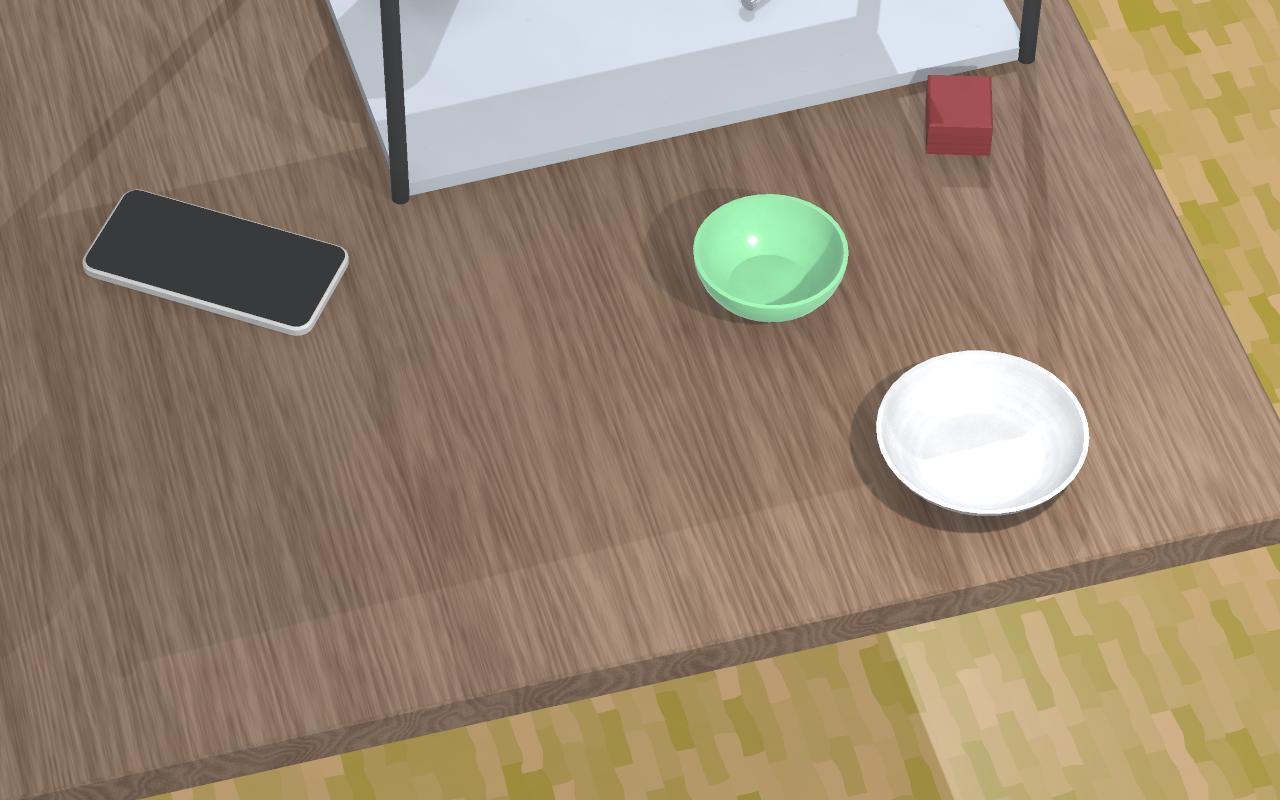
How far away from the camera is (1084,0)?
140.29 inches

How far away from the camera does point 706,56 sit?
103.97 inches

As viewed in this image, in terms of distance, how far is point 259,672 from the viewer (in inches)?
91.46

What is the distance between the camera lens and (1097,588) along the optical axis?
3131 millimetres

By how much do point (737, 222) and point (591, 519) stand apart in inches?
9.65

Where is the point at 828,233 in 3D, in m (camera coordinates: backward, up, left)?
(-2.517, 0.106, -0.120)

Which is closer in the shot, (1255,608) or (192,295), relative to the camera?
(192,295)

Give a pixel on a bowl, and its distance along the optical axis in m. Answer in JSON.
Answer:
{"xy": [982, 432], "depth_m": 2.441}

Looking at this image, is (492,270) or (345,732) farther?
(492,270)

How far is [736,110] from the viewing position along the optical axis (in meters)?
2.608

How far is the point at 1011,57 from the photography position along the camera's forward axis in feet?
8.706

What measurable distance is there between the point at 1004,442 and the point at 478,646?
0.356 metres

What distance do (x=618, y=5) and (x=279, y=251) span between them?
31.1cm

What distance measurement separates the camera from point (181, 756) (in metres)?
2.284

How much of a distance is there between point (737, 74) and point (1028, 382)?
0.328 metres

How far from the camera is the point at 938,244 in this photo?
2.548m

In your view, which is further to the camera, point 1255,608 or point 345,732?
point 1255,608

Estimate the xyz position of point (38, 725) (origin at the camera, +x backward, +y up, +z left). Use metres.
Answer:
(-2.297, -0.189, 0.350)
